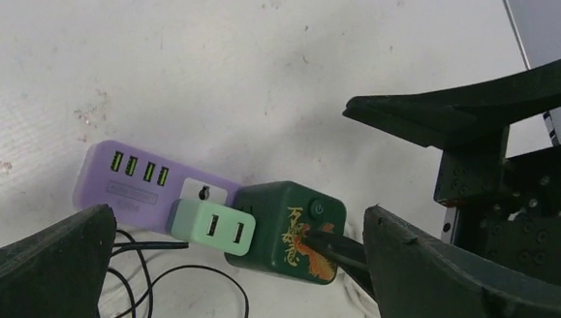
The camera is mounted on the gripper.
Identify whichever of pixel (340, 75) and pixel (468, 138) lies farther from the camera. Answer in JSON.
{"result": "pixel (340, 75)"}
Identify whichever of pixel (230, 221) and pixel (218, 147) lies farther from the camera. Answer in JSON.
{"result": "pixel (218, 147)"}
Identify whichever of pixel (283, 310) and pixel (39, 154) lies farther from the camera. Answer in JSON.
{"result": "pixel (283, 310)"}
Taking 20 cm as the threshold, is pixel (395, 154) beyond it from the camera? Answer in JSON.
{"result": true}
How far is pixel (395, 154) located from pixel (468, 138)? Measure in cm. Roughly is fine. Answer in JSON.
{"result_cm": 17}
